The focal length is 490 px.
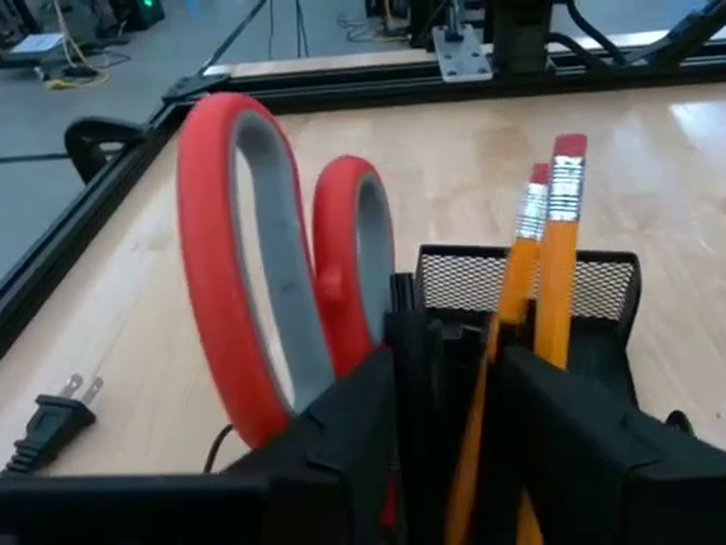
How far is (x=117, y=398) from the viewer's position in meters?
0.258

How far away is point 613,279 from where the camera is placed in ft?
0.747

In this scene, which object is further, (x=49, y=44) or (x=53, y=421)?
(x=49, y=44)

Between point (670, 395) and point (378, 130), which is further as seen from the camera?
point (378, 130)

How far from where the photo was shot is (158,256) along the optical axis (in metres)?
0.349

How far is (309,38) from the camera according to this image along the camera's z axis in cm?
336.0

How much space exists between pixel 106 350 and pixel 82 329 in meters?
0.029

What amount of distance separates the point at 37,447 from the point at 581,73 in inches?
20.38

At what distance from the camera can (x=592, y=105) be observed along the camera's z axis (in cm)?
45.5

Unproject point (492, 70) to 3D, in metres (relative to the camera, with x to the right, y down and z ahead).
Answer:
(0.132, -0.205, 0.490)

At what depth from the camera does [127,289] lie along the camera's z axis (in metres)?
0.325

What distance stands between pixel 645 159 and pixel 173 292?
1.193 ft

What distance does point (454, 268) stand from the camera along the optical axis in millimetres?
244

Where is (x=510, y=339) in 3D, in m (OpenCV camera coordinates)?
(0.031, 0.014, 0.100)

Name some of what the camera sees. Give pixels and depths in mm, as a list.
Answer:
- red-handled scissors [282,280]: 103 mm

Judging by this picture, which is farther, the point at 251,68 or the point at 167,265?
the point at 251,68

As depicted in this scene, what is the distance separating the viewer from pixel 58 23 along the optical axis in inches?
134.45

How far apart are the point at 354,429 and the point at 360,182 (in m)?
0.071
